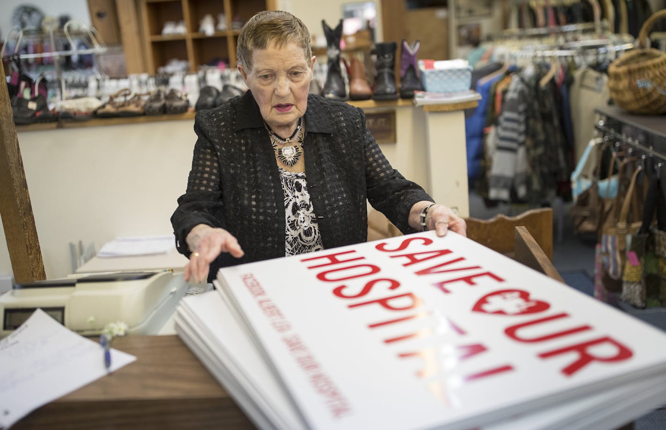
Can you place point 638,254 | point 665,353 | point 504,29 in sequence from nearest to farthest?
point 665,353 → point 638,254 → point 504,29

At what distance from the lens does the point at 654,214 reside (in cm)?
289

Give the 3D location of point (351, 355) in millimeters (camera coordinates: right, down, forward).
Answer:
(25, 186, 800)

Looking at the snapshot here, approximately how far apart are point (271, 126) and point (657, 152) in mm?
1987

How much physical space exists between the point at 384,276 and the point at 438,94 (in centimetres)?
206

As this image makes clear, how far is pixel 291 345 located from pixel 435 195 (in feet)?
7.54

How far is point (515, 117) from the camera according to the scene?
3.82 meters

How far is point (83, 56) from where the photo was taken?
22.5ft

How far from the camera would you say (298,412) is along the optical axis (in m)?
0.73

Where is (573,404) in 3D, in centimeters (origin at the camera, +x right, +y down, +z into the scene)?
(29, 23, 73)

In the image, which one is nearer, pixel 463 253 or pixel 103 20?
pixel 463 253

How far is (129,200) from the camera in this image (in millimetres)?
3277

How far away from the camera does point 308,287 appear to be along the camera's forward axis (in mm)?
1036

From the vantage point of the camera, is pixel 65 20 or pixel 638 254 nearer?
pixel 638 254

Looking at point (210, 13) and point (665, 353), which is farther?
point (210, 13)

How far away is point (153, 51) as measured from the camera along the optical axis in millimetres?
6375

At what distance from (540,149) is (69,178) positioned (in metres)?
2.83

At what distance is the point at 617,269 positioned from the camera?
2.92m

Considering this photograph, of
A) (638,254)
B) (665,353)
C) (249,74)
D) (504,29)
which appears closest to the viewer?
(665,353)

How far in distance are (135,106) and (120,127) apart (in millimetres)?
171

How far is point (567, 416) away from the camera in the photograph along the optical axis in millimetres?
714

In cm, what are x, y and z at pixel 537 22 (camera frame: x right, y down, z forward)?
(231, -218, 684)

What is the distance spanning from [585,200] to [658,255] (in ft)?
2.50
